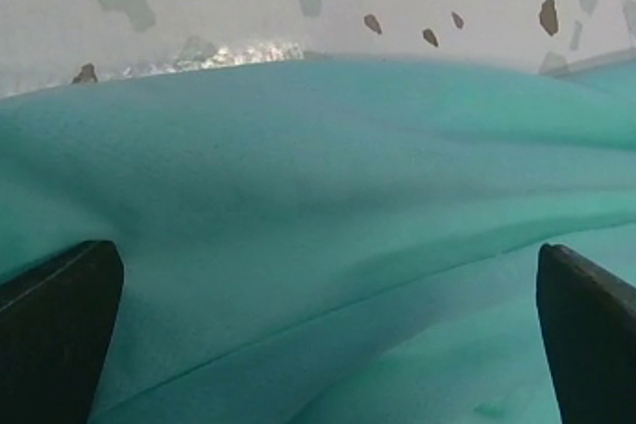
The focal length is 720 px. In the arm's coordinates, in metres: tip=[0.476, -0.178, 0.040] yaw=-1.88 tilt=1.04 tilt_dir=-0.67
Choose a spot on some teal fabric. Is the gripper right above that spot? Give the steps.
Teal fabric: at (326, 404)
Going straight down, the gripper lands at: (273, 254)
Error right in the picture ≈ 0.014 m
Error up in the picture ≈ -0.037 m
Picture right, in the arm's axes = (cos(yaw), sin(yaw)) = (cos(-1.88), sin(-1.88)) = (-0.304, -0.953)
Picture up, in the arm's axes = (-sin(yaw), cos(yaw)) = (0.953, -0.304)
Move = error right × picture right + error up × picture up = 0.014 × (-0.304, -0.953) + (-0.037) × (0.953, -0.304) = (-0.040, -0.002) m
Goal = tip + move = (0.476, -0.178) + (-0.040, -0.002) = (0.436, -0.180) m
Distance to move = √((-0.040)² + (-0.002)²) = 0.040 m
Lined up (within 0.02 m)? 0.040 ≥ 0.02, so no
